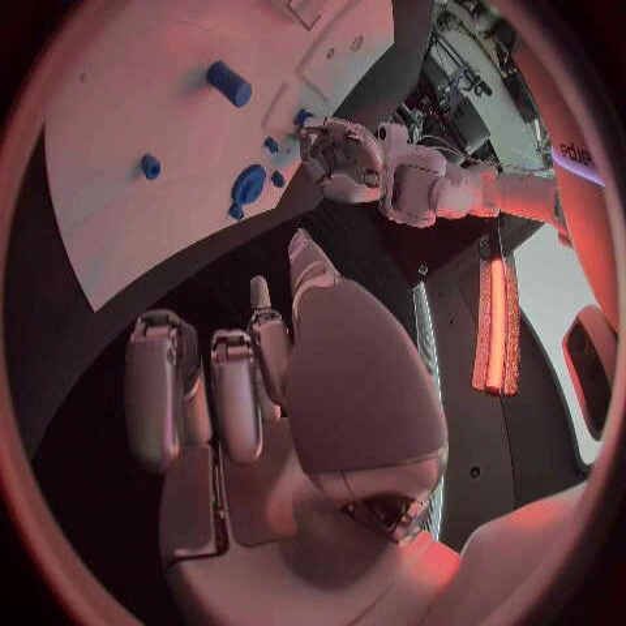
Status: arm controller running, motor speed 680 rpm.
Prompt: Ranking point [194, 179] and point [299, 170] by distance from the camera, which comes out farther? Return JSON.
Response: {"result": "point [299, 170]"}

Prompt: From the camera's point of view, is point [425, 241] or point [287, 161] farther away? Return JSON.
Response: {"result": "point [425, 241]"}

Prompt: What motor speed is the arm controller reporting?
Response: The reported motor speed is 680 rpm.

Prompt: Which one's nearer, point [419, 312] or the point at [249, 183]? Return JSON.
Response: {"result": "point at [249, 183]"}

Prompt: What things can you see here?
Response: Two robotic hands, a robot arm, blue parts, a pale table, a glowing red light strip, background equipment.

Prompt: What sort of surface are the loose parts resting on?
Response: They are on a pale, smooth tabletop with a dark edge.

Prompt: Which is further into the scene, point [429, 274] or point [258, 223]? Return JSON.
Response: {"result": "point [429, 274]"}

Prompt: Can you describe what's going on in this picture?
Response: A fisheye view shows a large robotic hand in the foreground, with a second robot arm and hand reaching over a pale table. Several blue pieces are scattered on the table. Reddish light tints the scene, and there is cluttered equipment in the background.

